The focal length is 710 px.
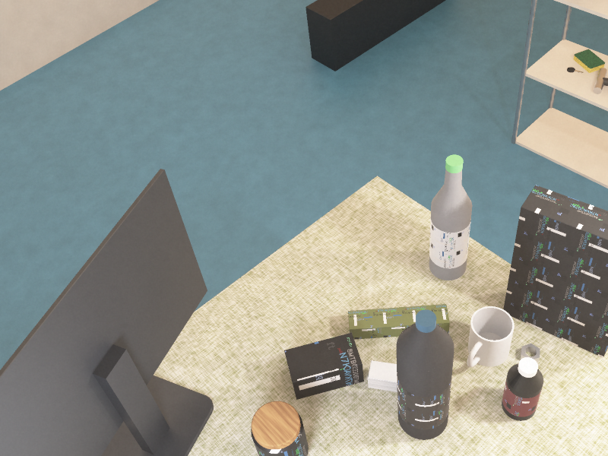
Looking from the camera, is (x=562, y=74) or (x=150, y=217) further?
(x=562, y=74)

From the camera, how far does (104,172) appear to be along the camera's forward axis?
2.85 m

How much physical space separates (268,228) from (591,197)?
3.725 feet

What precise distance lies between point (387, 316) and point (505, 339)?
22.7 centimetres

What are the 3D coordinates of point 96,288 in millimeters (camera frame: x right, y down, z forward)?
(-301, 87, 1033)

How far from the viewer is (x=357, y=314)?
54.54 inches

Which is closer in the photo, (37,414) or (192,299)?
(37,414)

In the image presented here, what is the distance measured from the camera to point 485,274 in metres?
1.46

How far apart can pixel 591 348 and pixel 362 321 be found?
0.42 metres

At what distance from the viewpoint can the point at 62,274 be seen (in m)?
2.52

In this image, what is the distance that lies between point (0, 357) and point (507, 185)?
1827 mm

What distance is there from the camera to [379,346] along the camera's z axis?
137.4cm

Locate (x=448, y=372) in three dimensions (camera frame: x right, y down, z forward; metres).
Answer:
(0.221, 0.221, 1.095)

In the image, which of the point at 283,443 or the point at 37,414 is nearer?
the point at 37,414

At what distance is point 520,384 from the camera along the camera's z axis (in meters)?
1.17

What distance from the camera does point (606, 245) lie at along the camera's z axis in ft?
3.66

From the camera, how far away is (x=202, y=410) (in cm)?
131.5
